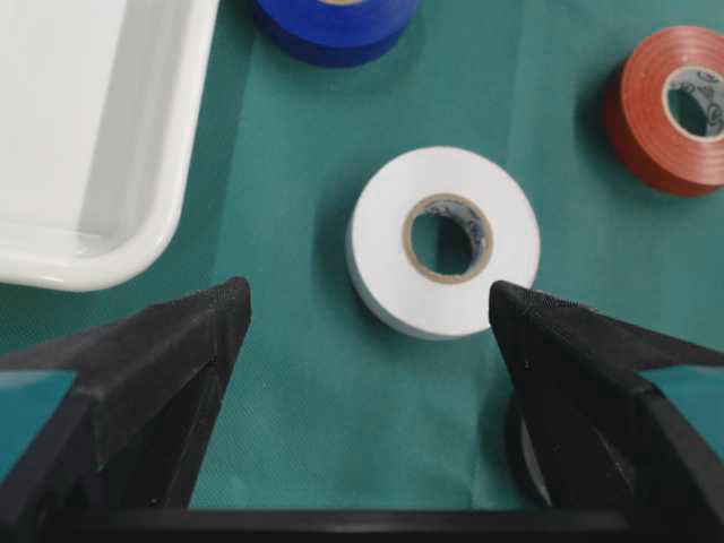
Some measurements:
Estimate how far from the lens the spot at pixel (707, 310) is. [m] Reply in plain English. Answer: 0.311 m, roughly.
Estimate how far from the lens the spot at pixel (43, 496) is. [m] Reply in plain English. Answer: 0.087 m, roughly.
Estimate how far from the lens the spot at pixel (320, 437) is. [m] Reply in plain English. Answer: 0.272 m, roughly.
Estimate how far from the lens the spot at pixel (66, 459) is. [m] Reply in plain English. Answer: 0.090 m, roughly.
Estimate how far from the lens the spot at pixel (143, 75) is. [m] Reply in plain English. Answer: 0.289 m, roughly.
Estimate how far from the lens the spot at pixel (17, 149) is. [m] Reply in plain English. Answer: 0.274 m, roughly.
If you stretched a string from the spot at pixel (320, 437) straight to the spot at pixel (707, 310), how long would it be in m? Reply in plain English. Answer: Estimated: 0.177 m.
